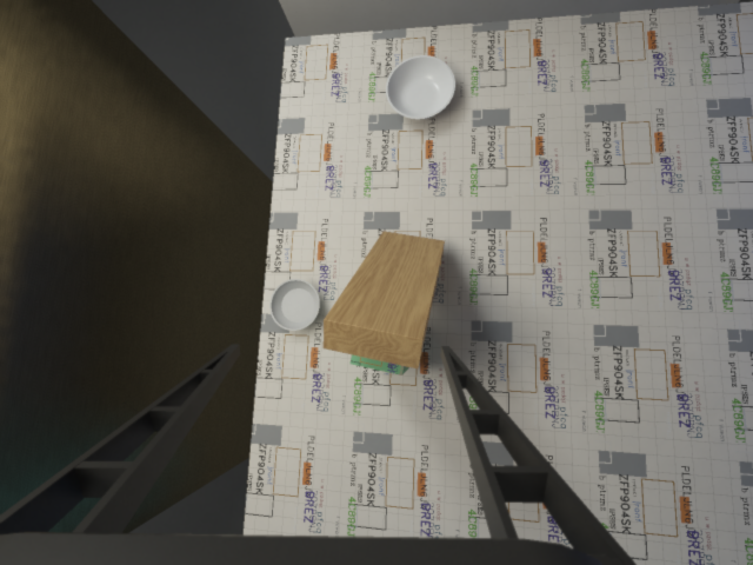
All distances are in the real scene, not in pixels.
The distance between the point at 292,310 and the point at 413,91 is 39.5 cm.
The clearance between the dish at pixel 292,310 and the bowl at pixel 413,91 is 28.9 cm.
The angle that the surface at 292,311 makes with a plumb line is 90°.
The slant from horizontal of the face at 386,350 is 35°.
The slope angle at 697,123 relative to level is 0°.
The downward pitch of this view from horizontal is 78°.
